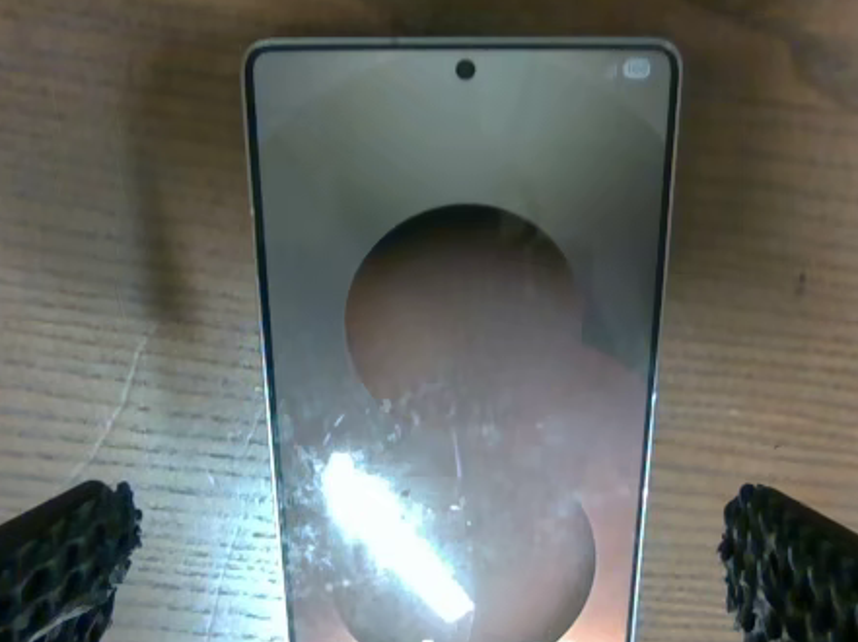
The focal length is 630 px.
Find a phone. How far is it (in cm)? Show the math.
Position in the image: (462, 158)
Edge pixels: (265, 343), (654, 343)
Size in pixels = 654 - 265 = 389 px
Actual size ~ 8.1 cm
Distance from the camera = focal length * actual size / size in pixels = 630 * 8.1 / 389 = 13.1 cm
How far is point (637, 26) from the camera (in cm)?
11.9
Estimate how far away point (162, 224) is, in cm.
11.9
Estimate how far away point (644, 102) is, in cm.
12.2
